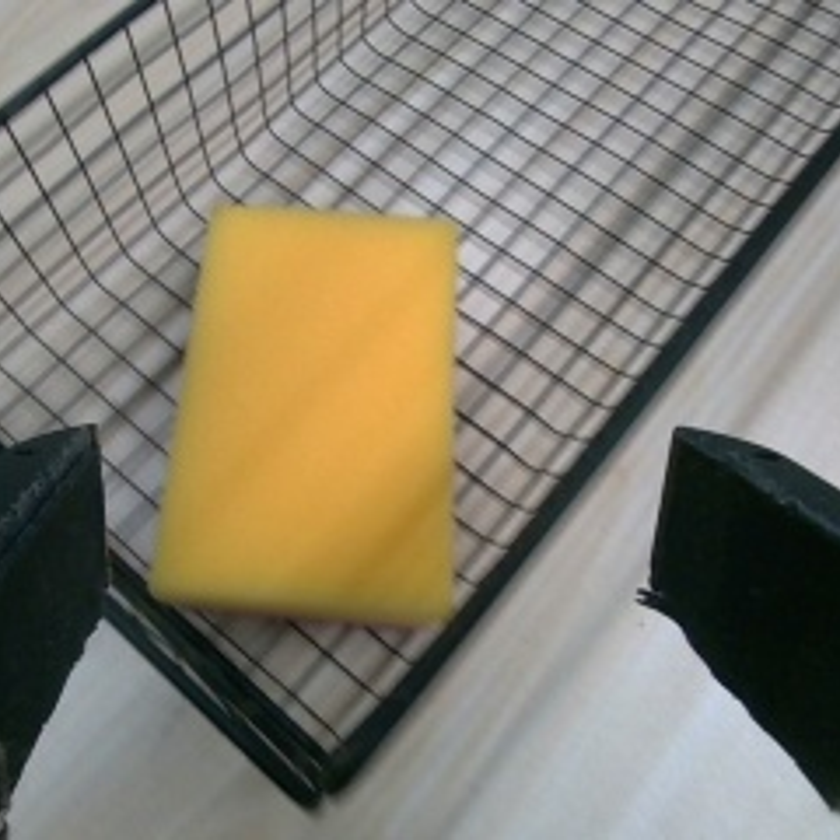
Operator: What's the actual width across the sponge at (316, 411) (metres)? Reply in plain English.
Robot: Edge to edge, the sponge at (316, 411) spans 0.066 metres.
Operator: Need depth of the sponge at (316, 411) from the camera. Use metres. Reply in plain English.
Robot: The camera is separated from the sponge at (316, 411) by 0.184 metres.
